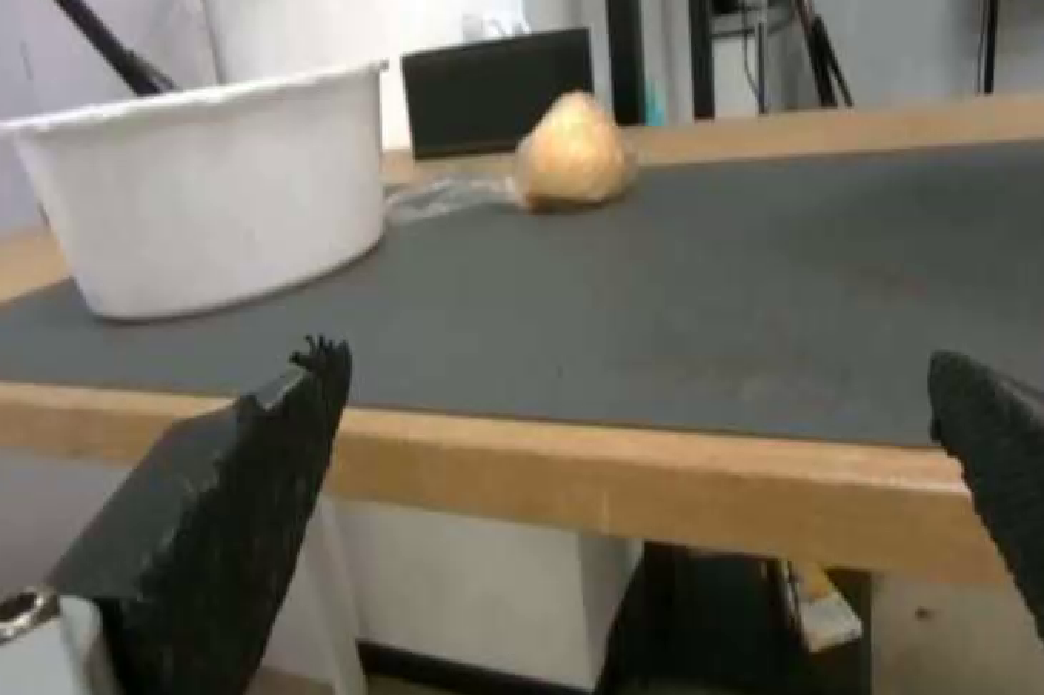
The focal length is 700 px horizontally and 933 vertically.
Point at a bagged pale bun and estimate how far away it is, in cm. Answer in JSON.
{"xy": [577, 163], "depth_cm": 50.1}
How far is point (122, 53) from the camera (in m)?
0.911
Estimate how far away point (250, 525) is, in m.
0.095
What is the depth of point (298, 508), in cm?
10.8
